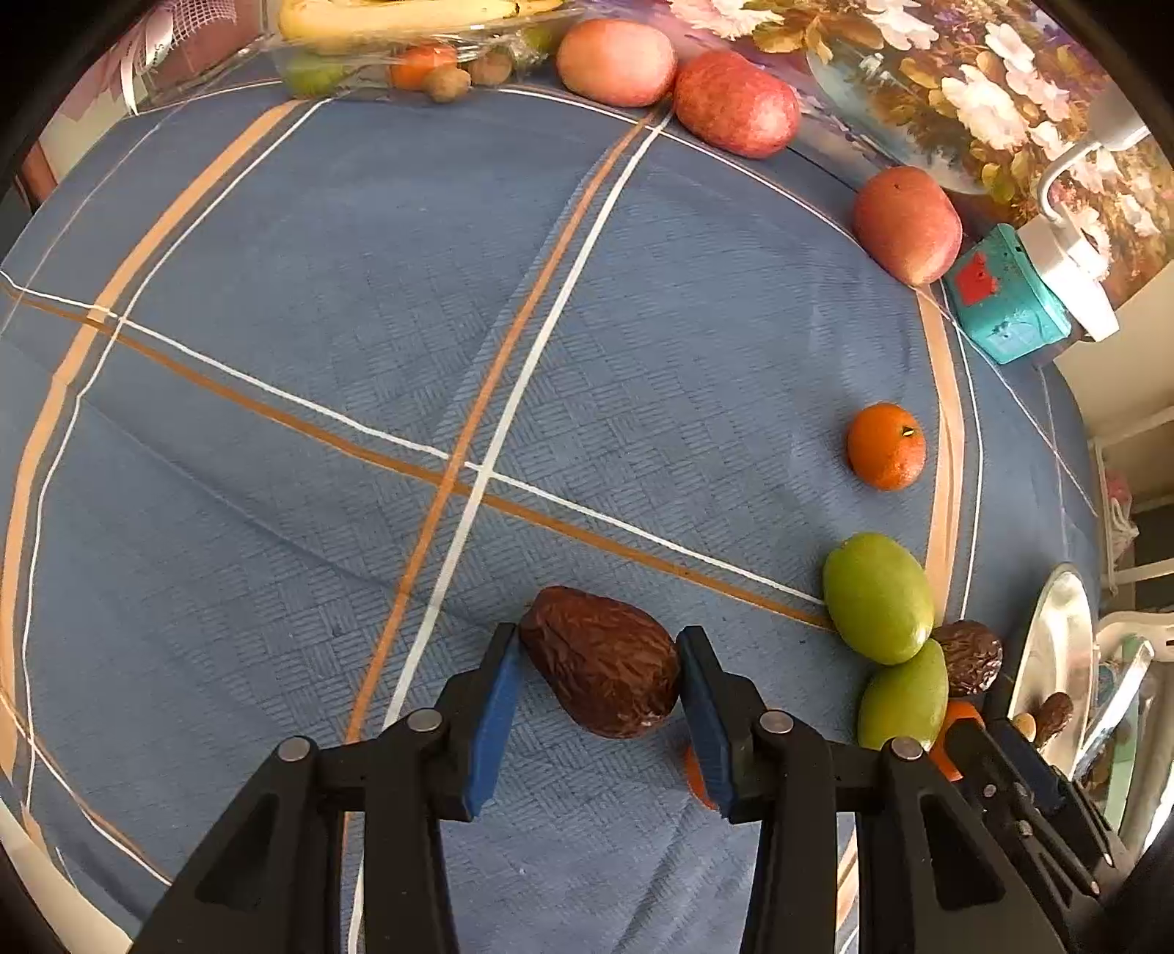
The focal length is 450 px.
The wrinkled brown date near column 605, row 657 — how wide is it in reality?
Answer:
3.0 cm
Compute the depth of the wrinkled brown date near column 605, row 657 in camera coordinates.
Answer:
10.1 cm
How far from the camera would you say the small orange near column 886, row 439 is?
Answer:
15.0 cm
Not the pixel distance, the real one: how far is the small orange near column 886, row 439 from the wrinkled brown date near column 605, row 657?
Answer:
13.8 cm
